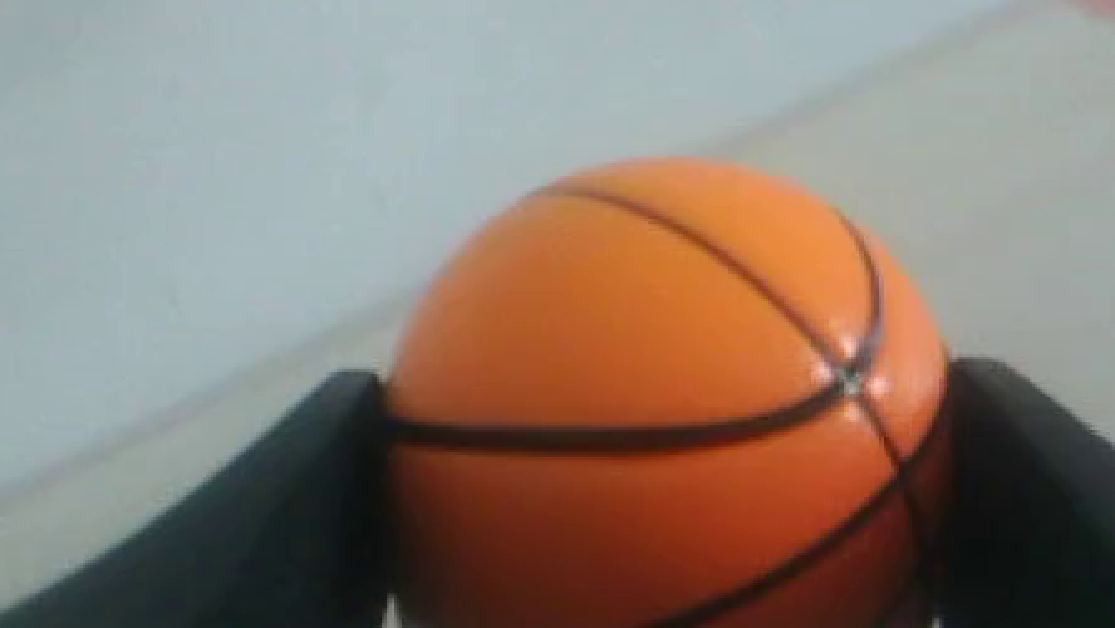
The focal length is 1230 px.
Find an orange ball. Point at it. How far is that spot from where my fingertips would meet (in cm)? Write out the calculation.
Where the fingertips would meet: at (680, 510), depth ≈ 12.0 cm
Orange ball: at (671, 455), depth ≈ 9.3 cm
Ahead = object depth − fingertip depth = 9.3 − 12.0 = -2.7 cm
Right of the fingertips ≈ -0.1 cm
Down from the fingertips ≈ -1.1 cm
Total distance = √(ahead² + right² + down²) = √((-2.7)² + (-0.1)² + (-1.1)²) = 2.9 cm
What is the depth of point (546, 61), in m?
0.298
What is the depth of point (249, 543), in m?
0.082
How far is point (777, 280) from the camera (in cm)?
9.9
